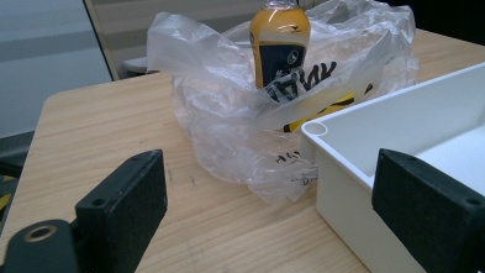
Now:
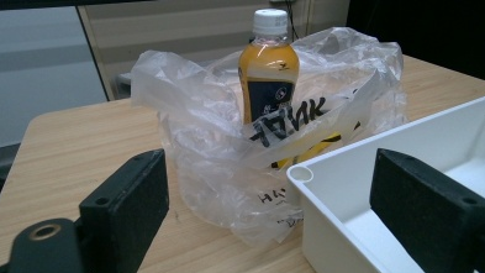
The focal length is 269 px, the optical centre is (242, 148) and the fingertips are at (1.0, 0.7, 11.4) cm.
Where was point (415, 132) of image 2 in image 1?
[426, 94]
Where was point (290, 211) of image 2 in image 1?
[304, 170]
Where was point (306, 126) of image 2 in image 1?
[319, 84]
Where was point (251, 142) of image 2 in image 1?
[266, 98]
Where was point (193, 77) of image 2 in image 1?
[206, 40]
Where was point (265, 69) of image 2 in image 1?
[277, 33]
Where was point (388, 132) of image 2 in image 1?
[400, 91]
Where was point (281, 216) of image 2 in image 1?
[296, 175]
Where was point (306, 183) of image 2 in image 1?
[321, 136]
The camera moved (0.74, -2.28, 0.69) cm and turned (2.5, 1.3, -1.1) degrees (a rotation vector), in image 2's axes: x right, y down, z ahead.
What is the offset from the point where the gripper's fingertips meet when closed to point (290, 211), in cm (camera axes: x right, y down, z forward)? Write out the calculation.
Same point in image 1: (304, 170)
Lens distortion: small
Corrected for the turn = (304, 170) rotated by (-2.5, -1.3, 1.1) degrees = (297, 183)
Parallax in y = 183 - 211 = -28 px
Pixels from centre = 183 - 148 = 35 px
Depth = (focal length * move down - pixels from centre * move ahead) / parallax = (269 * (-2.28) - 35 * 0.69) / (-28) = (-613.32 - 24.15) / (-28) = -637.47 / (-28) = 22.8 cm
Right of the camera = (x - centre x) * depth / focal length = (290 - 242) * 22.8 / 269 = 4.1 cm
Down from the camera = (y - centre y) * depth / focal length = (211 - 148) * 22.8 / 269 = 5.3 cm
Offset = (right, down, depth) - fingertips = (4.1, 5.3, 22.8) - (1.0, 0.7, 11.4) = (3.1, 4.6, 11.4) cm
Between the fingers? no
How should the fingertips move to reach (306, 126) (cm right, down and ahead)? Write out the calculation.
Same point in image 1: (319, 84)
Lens distortion: small
Corrected for the turn = (319, 84) rotated by (-2.5, -1.3, 1.1) degrees = (313, 98)
Parallax in y = 98 - 126 = -28 px
Pixels from centre = 98 - 148 = -50 px
Depth = (focal length * move down - pixels from centre * move ahead) / parallax = (269 * (-2.28) - (-50) * 0.69) / (-28) = (-613.32 - (-34.5)) / (-28) = -578.82 / (-28) = 20.7 cm
Right of the camera = (x - centre x) * depth / focal length = (306 - 242) * 20.7 / 269 = 4.9 cm
Down from the camera = (y - centre y) * depth / focal length = (126 - 148) * 20.7 / 269 = -1.7 cm
Offset = (right, down, depth) - fingertips = (4.9, -1.7, 20.7) - (1.0, 0.7, 11.4) = (3.9, -2.4, 9.3) cm
Between the fingers? no
